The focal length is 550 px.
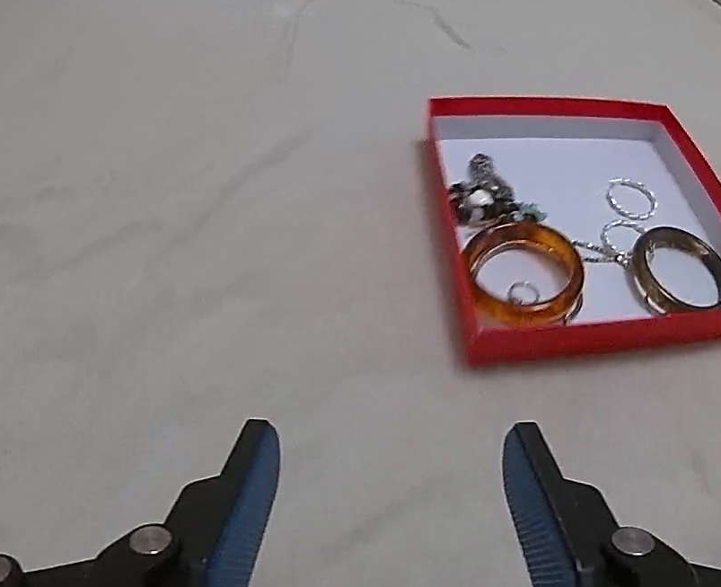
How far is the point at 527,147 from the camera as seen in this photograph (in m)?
0.406

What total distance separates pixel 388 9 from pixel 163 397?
1.630ft

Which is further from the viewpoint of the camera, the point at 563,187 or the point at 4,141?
the point at 4,141

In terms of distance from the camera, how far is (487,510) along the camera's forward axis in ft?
0.814

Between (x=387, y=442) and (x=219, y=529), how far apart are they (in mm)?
196

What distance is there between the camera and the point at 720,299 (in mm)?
314

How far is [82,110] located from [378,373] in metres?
0.382

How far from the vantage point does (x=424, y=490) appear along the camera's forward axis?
25.5cm

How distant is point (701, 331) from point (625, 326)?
2.64 inches

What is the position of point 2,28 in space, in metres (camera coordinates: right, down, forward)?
(-0.525, -0.380, 0.611)

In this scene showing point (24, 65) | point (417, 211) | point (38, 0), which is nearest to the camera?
point (417, 211)

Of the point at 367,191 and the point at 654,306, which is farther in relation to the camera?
the point at 367,191

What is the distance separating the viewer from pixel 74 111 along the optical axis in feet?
1.490

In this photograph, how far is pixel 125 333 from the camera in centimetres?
30.9

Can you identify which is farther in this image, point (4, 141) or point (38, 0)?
point (38, 0)

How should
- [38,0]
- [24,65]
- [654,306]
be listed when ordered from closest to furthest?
[654,306], [24,65], [38,0]

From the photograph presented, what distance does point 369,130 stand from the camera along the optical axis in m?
0.425

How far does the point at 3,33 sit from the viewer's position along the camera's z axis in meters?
0.598

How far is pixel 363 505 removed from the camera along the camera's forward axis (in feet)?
0.822

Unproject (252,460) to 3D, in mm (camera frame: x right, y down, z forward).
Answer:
(-21, 32, 102)

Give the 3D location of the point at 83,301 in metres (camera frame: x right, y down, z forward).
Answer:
(-0.177, 0.005, 0.322)

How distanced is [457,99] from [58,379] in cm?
32.9

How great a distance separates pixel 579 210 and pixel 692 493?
209 millimetres
